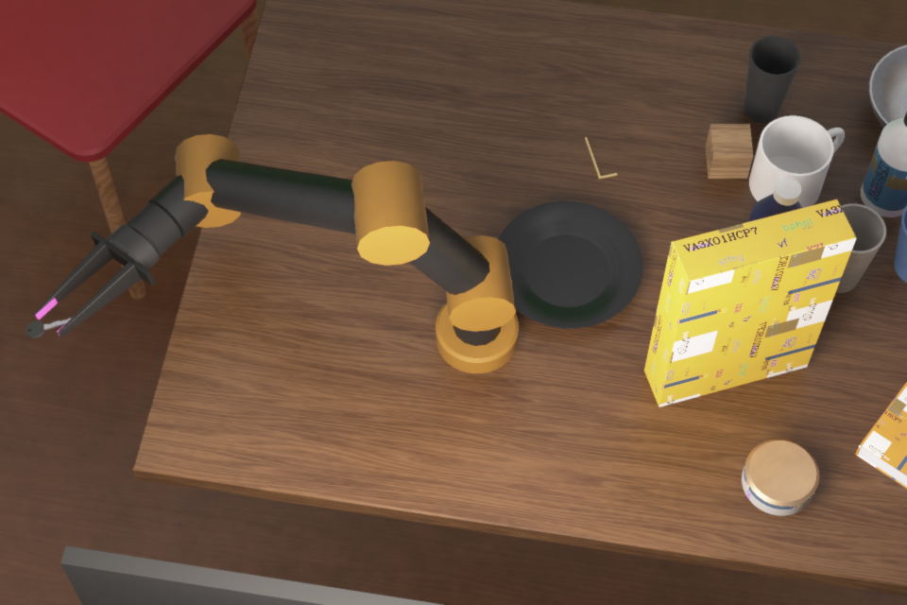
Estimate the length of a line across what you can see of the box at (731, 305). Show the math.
Real span ≈ 21.5 cm
Opposite edges: (654, 327), (841, 276)
Span in the image = √((841 − 654)² + (327 − 276)²) = 194 px
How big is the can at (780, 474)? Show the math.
Real span ≈ 8.8 cm
Opposite edges: (768, 512), (792, 441)
Span in the image = √((792 − 768)² + (512 − 441)²) = 75 px
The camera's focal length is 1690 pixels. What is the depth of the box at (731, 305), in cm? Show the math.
Distance from the camera = focal length × real span / span in the image = 1690 × 21.5 / 194 = 187.3 cm
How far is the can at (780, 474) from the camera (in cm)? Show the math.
Distance from the camera = focal length × real span / span in the image = 1690 × 8.8 / 75 = 198.3 cm
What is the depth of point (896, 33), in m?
3.388
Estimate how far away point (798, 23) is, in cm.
340.1
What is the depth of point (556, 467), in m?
1.977
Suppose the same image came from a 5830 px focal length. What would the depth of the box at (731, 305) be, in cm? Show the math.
Distance from the camera = focal length × real span / span in the image = 5830 × 21.5 / 194 = 646.1 cm
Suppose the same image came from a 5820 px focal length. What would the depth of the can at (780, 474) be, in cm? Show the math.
Distance from the camera = focal length × real span / span in the image = 5820 × 8.8 / 75 = 682.9 cm
